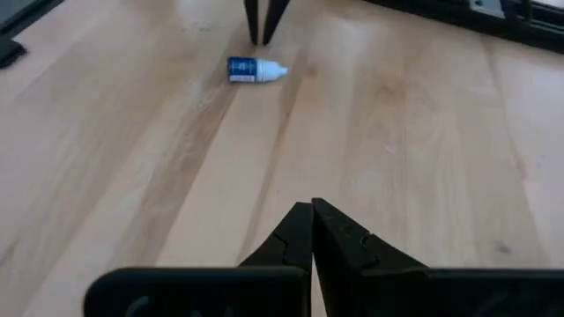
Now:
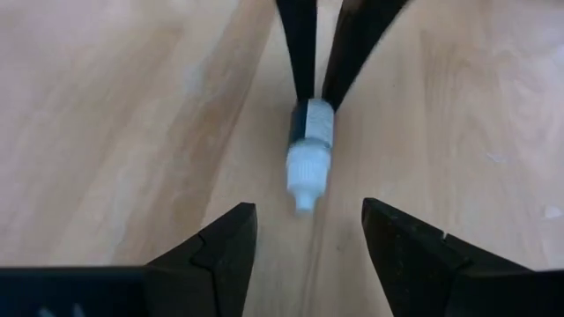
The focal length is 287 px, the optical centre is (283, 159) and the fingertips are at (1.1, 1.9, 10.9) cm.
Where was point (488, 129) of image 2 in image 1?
[390, 132]
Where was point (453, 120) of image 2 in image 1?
[367, 125]
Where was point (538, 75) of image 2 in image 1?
[434, 98]
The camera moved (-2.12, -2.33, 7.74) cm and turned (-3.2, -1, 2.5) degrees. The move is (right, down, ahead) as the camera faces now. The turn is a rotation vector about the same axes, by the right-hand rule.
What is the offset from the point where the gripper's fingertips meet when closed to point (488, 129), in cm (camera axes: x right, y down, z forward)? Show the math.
Same point in image 1: (390, 132)
Lens distortion: small
With the camera's turn undone = (390, 132) rotated by (3.2, 1, -2.5) degrees = (395, 111)
Disparity in x = 395 - 488 = -93 px
Pixels from centre = 395 - 283 = 112 px
Depth = (focal length * move right - pixels from centre * move ahead) / disparity = (287 * (-2.12) - 112 * 7.74) / (-93) = (-608.44 - 866.88) / (-93) = -1475.32 / (-93) = 15.9 cm
Right of the camera = (x - centre x) * depth / focal length = (488 - 283) * 15.9 / 287 = 11.4 cm
Down from the camera = (y - centre y) * depth / focal length = (129 - 159) * 15.9 / 287 = -1.7 cm
From the fingertips = (right, down, depth) - fingertips = (11.4, -1.7, 15.9) - (1.1, 1.9, 10.9) = (10.3, -3.6, 5.0) cm
Would the fingertips close on that exact spot? no
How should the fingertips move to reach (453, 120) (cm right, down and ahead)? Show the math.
Same point in image 1: (367, 125)
Lens distortion: small
With the camera's turn undone = (367, 125) rotated by (3.2, 1, -2.5) degrees = (371, 105)
Disparity in x = 371 - 453 = -82 px
Pixels from centre = 371 - 283 = 88 px
Depth = (focal length * move right - pixels from centre * move ahead) / disparity = (287 * (-2.12) - 88 * 7.74) / (-82) = (-608.44 - 681.12) / (-82) = -1289.56 / (-82) = 15.7 cm
Right of the camera = (x - centre x) * depth / focal length = (453 - 283) * 15.7 / 287 = 9.3 cm
Down from the camera = (y - centre y) * depth / focal length = (120 - 159) * 15.7 / 287 = -2.1 cm
From the fingertips = (right, down, depth) - fingertips = (9.3, -2.1, 15.7) - (1.1, 1.9, 10.9) = (8.2, -4.0, 4.8) cm
Would the fingertips close on that exact spot? no
